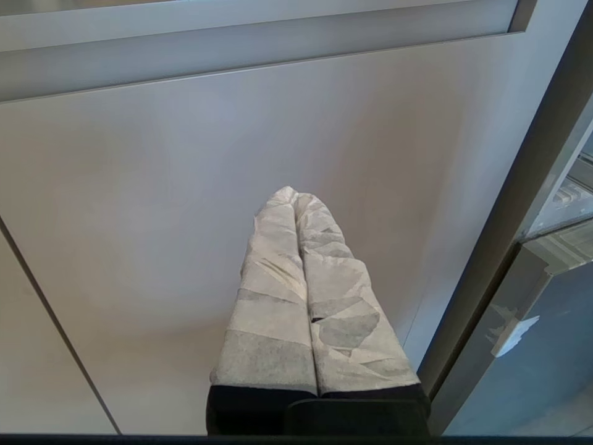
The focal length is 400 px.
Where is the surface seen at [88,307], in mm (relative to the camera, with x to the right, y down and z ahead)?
(-194, 79, 357)

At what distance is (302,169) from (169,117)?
0.125 meters

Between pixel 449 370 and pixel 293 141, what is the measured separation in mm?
641

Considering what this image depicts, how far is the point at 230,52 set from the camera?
261mm

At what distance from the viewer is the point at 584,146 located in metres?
0.528

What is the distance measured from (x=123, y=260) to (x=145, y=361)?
0.546ft

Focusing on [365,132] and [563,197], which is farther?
[563,197]

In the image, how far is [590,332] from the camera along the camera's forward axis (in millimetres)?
777

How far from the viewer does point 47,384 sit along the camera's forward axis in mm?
403

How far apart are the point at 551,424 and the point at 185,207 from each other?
1299mm

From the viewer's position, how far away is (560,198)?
549mm

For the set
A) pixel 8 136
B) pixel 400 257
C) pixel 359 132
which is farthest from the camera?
pixel 400 257

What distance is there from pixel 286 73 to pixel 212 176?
0.096 metres

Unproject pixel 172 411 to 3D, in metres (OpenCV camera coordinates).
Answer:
(-0.173, 0.263, 0.539)

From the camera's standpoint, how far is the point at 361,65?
30.3 centimetres

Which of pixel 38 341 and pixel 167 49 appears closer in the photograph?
pixel 167 49

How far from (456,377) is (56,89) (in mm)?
783

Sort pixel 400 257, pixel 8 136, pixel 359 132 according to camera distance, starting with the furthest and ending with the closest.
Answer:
pixel 400 257 > pixel 359 132 > pixel 8 136

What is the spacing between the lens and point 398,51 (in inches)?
12.15

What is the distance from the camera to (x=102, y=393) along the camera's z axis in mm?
453

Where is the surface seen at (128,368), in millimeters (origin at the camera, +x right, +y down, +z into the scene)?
(-192, 167, 440)

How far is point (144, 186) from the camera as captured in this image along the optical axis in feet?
0.972

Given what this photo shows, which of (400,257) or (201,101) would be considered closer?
(201,101)
